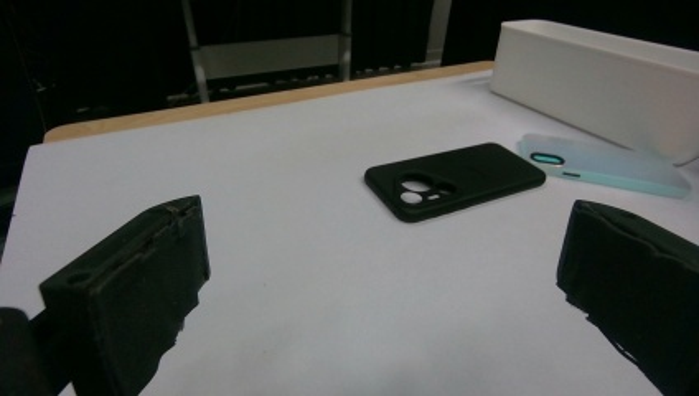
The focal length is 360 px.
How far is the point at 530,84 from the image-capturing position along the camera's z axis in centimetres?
47.9

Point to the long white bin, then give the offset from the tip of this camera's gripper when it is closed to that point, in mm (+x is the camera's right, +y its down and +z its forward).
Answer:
(594, 78), offset (273, -141, 299)

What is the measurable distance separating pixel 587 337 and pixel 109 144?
1.452 feet

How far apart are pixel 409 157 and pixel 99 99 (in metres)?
1.764

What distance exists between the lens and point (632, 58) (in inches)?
14.72

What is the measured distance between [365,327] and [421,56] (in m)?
2.683

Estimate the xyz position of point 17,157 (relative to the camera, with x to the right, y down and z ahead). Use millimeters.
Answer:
(-1081, -134, 1157)

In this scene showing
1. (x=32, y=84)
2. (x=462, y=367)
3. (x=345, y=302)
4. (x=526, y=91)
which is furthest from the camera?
(x=32, y=84)

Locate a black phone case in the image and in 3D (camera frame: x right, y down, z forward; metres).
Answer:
[455, 179], at (0.096, -0.018, 0.323)

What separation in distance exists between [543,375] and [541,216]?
14.8cm

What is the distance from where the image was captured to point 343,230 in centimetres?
27.5

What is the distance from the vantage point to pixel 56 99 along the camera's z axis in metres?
1.484

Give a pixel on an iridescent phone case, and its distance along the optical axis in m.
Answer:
[605,167], 0.363 m

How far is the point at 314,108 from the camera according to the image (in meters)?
0.470

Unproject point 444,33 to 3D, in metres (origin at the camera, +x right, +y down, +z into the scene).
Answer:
(0.680, -1.183, 2.562)

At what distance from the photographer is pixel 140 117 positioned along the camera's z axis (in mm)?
463

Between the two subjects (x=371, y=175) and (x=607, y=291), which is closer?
(x=607, y=291)

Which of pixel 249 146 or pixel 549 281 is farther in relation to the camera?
pixel 249 146

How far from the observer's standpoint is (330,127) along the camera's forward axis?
0.422m

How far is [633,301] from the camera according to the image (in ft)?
0.239
